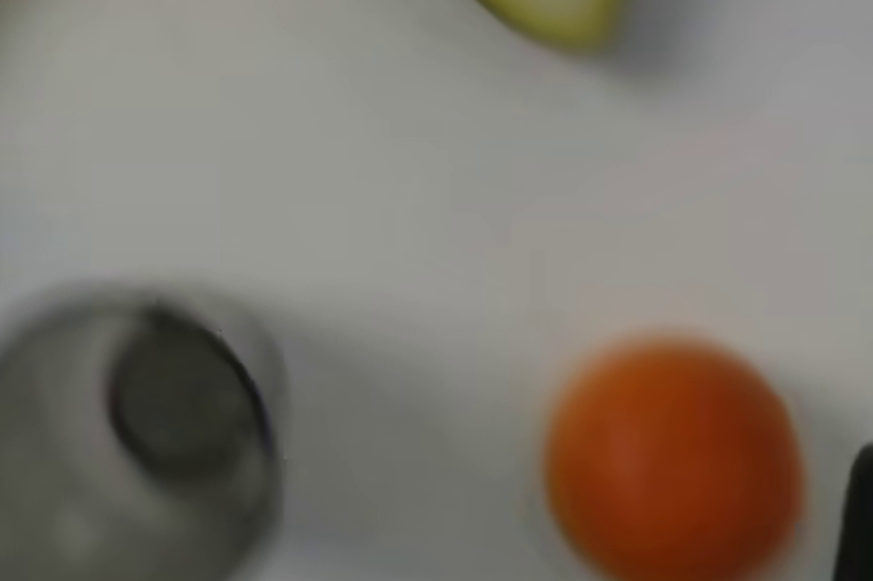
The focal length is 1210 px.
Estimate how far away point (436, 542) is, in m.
0.37
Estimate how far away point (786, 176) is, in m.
0.37
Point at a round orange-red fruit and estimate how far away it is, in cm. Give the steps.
Pixel: (674, 460)
Endpoints: (542, 468), (802, 468)
Size in pixels = 802 - 542 = 260 px
Real size ≈ 6.7 cm
Depth = focal length × real size / size in pixels = 1210 × 6.7 / 260 = 31.2 cm
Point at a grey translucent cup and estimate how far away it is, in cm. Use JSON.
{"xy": [116, 460], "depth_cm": 29.9}
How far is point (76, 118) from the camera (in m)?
0.37
